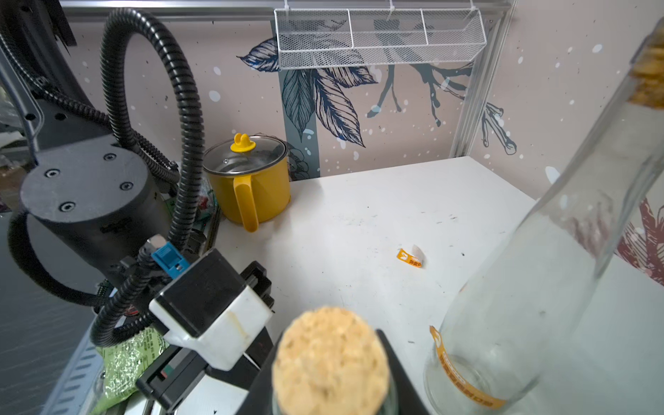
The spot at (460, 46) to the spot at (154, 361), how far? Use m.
0.695
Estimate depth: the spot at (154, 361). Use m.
0.157
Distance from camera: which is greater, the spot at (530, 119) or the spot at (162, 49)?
spot at (530, 119)
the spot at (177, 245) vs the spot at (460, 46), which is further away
spot at (460, 46)
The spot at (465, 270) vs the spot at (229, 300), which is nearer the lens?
spot at (229, 300)
